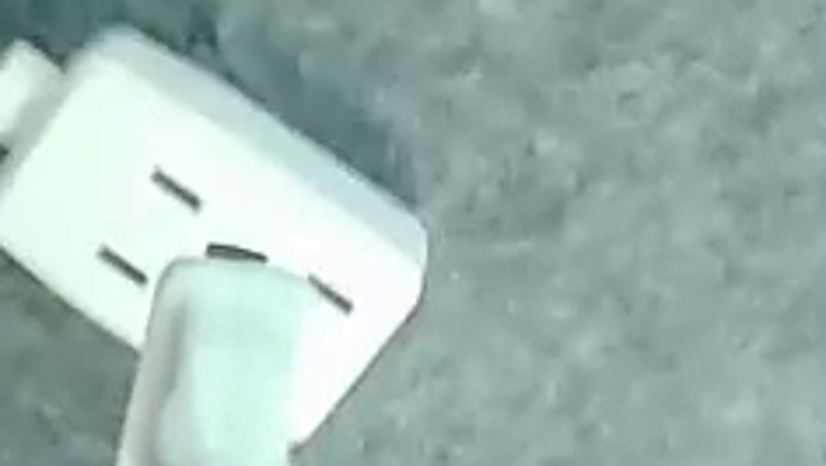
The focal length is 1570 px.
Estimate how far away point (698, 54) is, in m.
0.197
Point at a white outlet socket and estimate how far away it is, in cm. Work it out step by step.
Position in the image: (197, 222)
Opposite edges: (107, 332), (256, 107)
Apparent size = sqrt((256 - 107)**2 + (332 - 107)**2) = 270 px
Physical size ~ 3.2 cm
Depth = focal length * physical size / apparent size = 1570 * 3.2 / 270 = 18.6 cm
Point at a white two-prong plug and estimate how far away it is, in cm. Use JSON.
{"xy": [218, 380], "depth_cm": 13.3}
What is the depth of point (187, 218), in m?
0.184
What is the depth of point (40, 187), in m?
0.184
